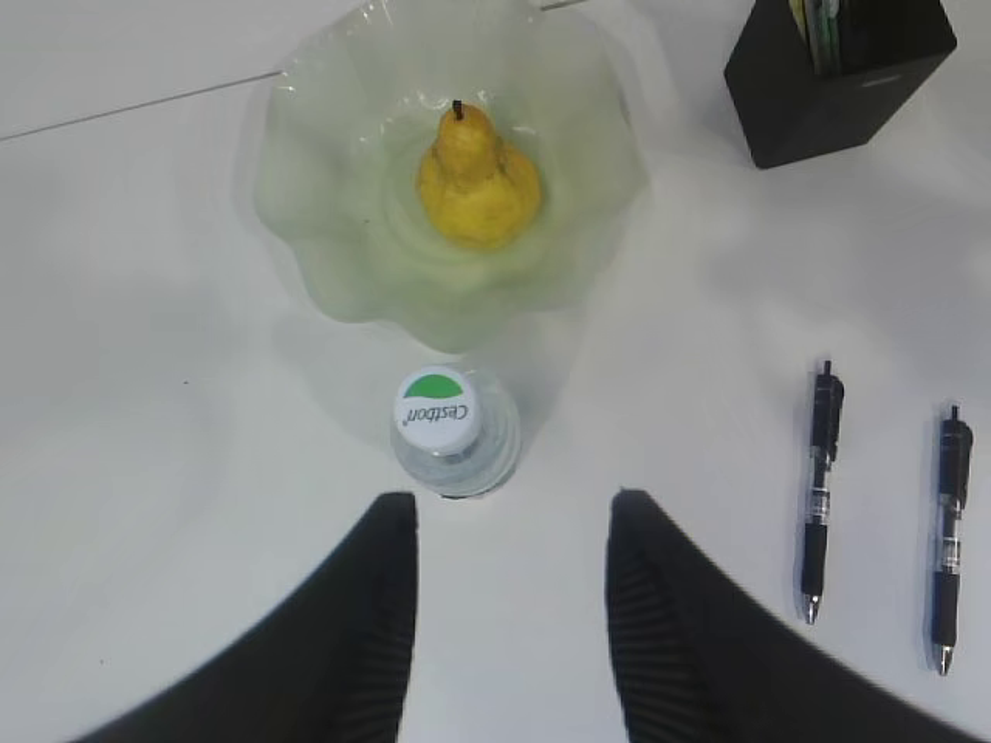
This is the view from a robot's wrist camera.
Which statement about distance from the camera is false: the yellow pear is nearer or the bottle cap at <435, 410> is nearer?
the yellow pear is nearer

Panning which way, right or left, would carry the black pen holder at <799, 115> out of view before it ever reaches the centre?
left

Which would a lidar pulse from the camera bounce back from later: the bottle cap at <435, 410> or the yellow pear?
the yellow pear

